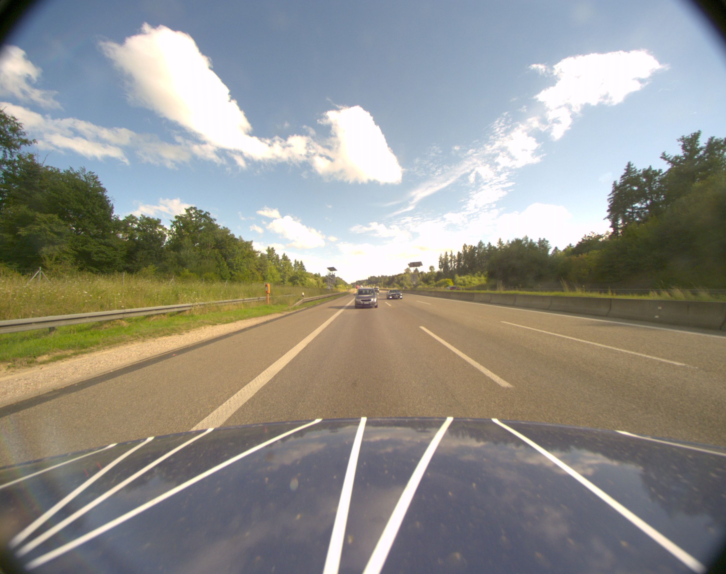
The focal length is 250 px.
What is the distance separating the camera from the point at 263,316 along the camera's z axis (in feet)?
49.3

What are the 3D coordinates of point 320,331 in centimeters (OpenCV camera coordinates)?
(-179, 166, 1028)

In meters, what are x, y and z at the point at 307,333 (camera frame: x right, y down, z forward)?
(-2.19, 1.68, 9.79)

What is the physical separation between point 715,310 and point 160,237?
2479 inches

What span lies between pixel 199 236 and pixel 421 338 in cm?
7200

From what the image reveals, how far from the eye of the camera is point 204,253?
62390mm

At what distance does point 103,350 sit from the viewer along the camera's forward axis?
7.02 meters

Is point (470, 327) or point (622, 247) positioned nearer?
point (470, 327)

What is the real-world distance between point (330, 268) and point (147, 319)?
52.1 meters

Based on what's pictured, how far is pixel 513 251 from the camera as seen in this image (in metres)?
57.1

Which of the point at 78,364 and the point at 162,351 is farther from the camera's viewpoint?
the point at 162,351

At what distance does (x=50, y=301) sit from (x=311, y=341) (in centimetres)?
1038

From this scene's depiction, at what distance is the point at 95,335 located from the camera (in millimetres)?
7836

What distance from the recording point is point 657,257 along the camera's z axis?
31728 mm

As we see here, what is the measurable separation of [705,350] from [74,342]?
1592 cm

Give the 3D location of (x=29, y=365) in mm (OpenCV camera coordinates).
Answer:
(-7259, 1636, 5529)

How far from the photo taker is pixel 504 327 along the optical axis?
31.7 ft

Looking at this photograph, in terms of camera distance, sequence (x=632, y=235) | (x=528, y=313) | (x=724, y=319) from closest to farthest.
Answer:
(x=724, y=319) < (x=528, y=313) < (x=632, y=235)

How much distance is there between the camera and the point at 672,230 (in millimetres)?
29001

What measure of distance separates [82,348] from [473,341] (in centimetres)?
1070

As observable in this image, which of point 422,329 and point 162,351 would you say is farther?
point 422,329

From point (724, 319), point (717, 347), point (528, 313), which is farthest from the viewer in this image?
point (528, 313)

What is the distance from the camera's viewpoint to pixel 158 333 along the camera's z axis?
29.4 feet
